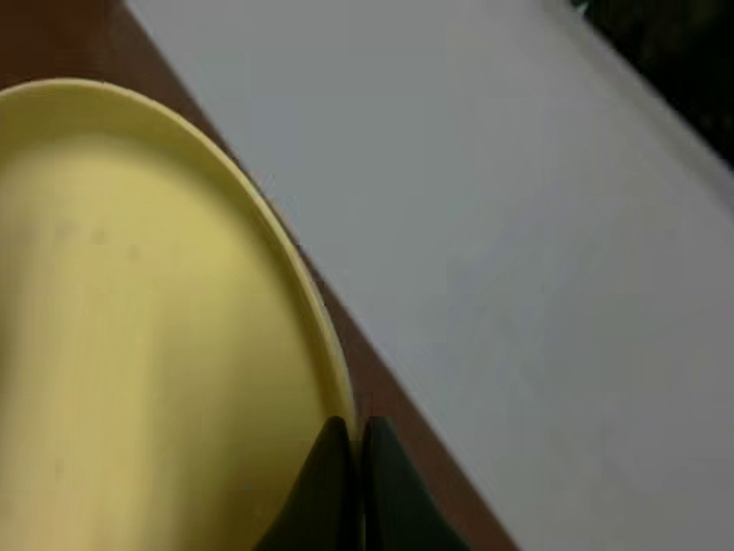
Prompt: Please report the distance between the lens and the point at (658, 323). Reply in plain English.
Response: It's roughly 43.0 cm from the lens.

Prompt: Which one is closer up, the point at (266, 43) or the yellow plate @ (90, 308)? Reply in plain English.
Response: The yellow plate @ (90, 308), I think.

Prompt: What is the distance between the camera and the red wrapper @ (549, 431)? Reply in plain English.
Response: There isn't a red wrapper in this view.

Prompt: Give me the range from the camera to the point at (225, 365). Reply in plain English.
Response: Looks like 12.0 cm.

